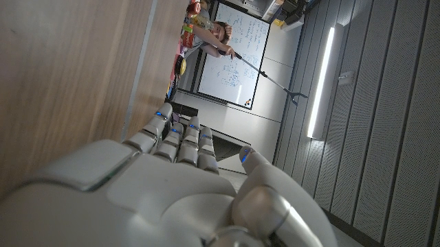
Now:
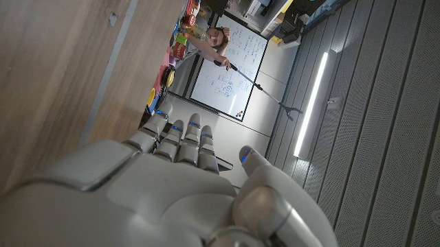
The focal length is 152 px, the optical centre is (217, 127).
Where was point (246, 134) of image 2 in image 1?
[256, 121]
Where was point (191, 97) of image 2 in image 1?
[198, 90]
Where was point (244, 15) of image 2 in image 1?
[243, 1]
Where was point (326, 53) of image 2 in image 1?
[332, 28]
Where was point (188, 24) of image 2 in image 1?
[193, 12]
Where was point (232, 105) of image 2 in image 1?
[239, 94]
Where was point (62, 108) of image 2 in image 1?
[120, 70]
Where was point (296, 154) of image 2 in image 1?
[310, 135]
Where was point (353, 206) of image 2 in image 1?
[375, 178]
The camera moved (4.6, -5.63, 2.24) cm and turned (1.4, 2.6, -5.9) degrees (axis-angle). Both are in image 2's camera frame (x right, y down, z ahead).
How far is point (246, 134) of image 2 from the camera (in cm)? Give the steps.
Same point in image 1: (256, 121)
Lens distortion: small
Without the rotation = (256, 121) rotated by (-1.4, -2.6, 5.9) degrees = (249, 128)
Shift in y = 128 - 134 = -6 px, too small to triangulate
Depth ~ 241.6 cm
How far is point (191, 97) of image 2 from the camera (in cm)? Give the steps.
Same point in image 1: (198, 90)
Lens distortion: small
Without the rotation = (198, 90) rotated by (-1.4, -2.6, 5.9) degrees = (195, 92)
Shift in y = 92 - 97 = -5 px, too small to triangulate
Depth ~ 197.0 cm
